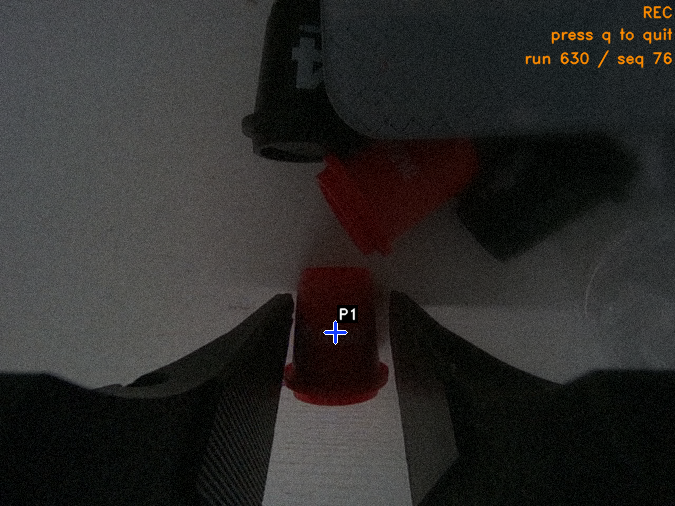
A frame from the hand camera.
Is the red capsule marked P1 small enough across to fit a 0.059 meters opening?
yes
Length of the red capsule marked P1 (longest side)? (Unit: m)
My estimate is 0.045 meters.
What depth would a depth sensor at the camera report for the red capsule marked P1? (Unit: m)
Estimated at 0.136 meters.
